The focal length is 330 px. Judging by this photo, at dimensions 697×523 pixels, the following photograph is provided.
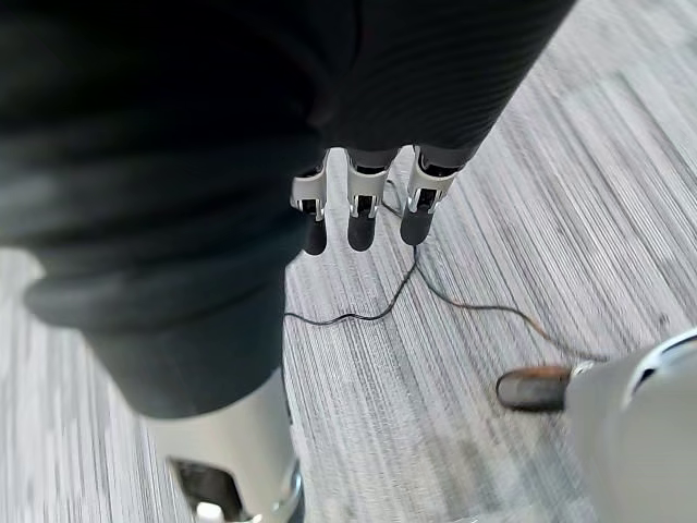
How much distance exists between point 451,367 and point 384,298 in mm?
160

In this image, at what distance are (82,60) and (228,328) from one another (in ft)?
0.138

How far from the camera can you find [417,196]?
5.87 inches

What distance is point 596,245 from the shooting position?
0.507 metres

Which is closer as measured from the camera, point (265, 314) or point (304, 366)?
point (265, 314)

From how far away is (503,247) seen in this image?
0.549 meters

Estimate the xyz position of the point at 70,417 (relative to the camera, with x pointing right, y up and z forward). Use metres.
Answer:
(-0.692, -0.366, 0.834)

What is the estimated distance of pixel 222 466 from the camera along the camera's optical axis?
0.216 ft

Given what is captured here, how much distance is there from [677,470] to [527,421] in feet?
1.182

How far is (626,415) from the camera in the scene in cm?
21.1

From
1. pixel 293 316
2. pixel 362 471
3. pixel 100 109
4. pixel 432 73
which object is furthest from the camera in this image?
pixel 293 316

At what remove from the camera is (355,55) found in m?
0.057

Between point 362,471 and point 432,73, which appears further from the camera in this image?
point 362,471

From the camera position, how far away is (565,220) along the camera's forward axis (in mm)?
526

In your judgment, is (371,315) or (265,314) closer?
(265,314)

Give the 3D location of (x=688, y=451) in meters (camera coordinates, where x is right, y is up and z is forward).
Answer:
(0.183, -0.093, 0.168)

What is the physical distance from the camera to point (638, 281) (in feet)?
1.580

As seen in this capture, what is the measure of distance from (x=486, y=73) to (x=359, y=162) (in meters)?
0.069

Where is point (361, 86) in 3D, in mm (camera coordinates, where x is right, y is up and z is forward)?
(4, 37, 64)

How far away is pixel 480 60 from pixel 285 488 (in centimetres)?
10.1

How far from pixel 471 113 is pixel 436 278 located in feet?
1.691

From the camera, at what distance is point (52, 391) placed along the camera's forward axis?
88.1 centimetres

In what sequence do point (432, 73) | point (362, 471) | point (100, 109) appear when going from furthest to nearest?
point (362, 471) → point (432, 73) → point (100, 109)
